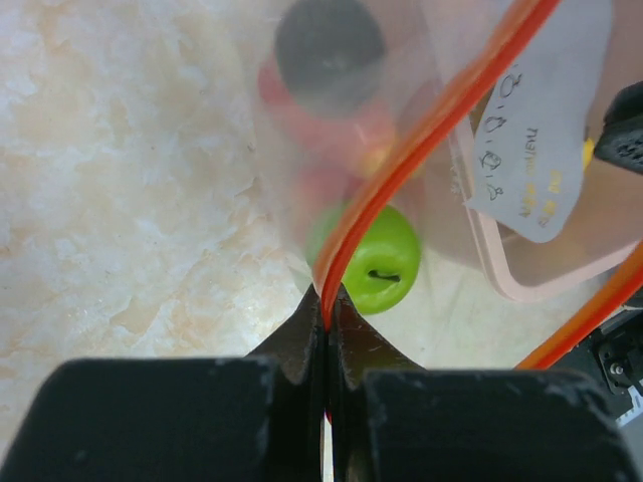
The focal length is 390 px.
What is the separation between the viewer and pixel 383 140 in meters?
0.374

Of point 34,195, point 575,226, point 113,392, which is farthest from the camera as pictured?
point 575,226

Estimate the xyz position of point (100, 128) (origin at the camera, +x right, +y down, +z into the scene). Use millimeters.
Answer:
(-186, -94, 320)

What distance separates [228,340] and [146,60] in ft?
0.826

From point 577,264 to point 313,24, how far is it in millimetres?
297

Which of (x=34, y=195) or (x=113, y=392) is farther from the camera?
(x=34, y=195)

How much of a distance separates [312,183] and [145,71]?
170 millimetres

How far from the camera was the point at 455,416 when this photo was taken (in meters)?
0.032

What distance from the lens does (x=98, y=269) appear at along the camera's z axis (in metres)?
0.327

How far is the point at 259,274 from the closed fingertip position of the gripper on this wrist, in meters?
0.221

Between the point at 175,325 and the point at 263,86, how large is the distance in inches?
8.92

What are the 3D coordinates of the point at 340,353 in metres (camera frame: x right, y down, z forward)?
(0.003, 0.024, 0.084)

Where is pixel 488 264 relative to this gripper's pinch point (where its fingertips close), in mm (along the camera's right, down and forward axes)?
(106, -4, 108)

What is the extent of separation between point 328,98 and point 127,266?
0.230m

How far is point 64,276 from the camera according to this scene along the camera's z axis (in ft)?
1.051

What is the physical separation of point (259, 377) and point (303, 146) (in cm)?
34.1

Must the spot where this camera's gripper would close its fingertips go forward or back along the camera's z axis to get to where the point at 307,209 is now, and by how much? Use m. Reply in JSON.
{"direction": "forward", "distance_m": 0.219}

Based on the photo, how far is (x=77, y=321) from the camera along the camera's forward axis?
1.066ft

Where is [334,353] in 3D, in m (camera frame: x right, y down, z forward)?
(0.002, 0.025, 0.087)

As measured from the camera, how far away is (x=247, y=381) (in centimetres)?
3.3

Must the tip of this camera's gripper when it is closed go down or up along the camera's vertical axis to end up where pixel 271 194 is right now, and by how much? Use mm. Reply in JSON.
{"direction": "up", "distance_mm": 62}

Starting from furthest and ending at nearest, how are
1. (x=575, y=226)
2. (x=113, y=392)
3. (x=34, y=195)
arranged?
1. (x=575, y=226)
2. (x=34, y=195)
3. (x=113, y=392)

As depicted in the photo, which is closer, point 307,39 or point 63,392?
point 63,392

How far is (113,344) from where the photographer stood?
1.092 ft

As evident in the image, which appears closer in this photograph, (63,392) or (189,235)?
(63,392)

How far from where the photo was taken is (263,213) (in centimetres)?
35.8

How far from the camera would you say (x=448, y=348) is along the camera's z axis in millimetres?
416
